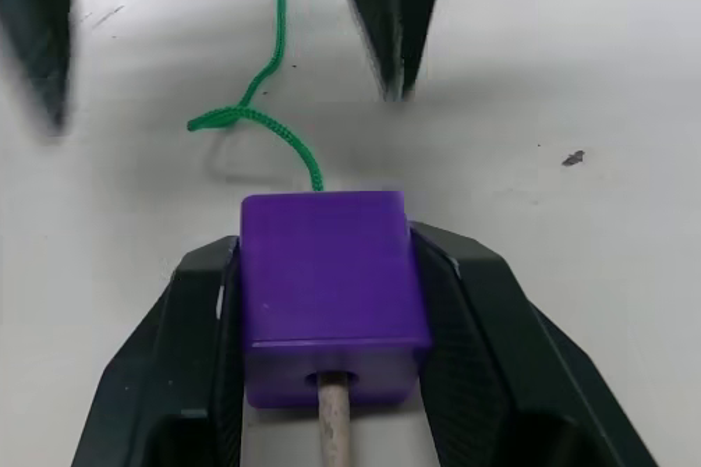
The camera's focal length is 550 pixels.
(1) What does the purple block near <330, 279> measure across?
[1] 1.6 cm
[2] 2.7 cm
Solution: [2] 2.7 cm
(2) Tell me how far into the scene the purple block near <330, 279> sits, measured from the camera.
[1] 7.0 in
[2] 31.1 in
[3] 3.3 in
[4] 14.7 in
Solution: [3] 3.3 in
